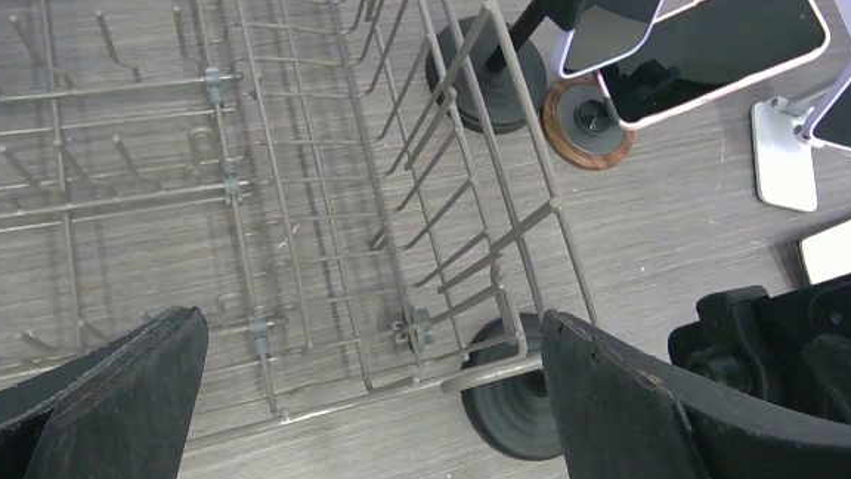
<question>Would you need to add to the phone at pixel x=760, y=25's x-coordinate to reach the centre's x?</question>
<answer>no</answer>
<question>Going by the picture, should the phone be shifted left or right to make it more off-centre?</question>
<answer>right</answer>
